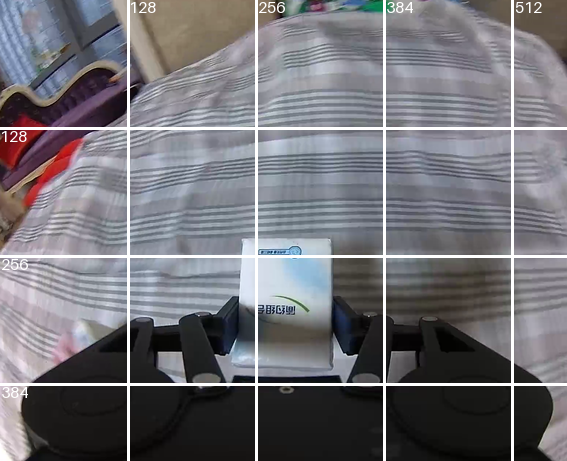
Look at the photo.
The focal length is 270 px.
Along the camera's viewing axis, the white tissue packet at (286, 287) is 12.4 centimetres out.
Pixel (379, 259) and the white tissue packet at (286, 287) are 13.1 centimetres apart.
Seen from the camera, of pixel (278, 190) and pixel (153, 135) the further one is pixel (153, 135).
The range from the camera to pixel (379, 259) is 22.7 centimetres.
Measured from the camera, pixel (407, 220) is 25.1 centimetres away.
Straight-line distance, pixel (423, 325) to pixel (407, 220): 19.1 centimetres.
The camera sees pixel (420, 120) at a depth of 31.9 centimetres.
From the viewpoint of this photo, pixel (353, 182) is 30.0 centimetres away.
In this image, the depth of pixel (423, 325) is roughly 8.1 centimetres.
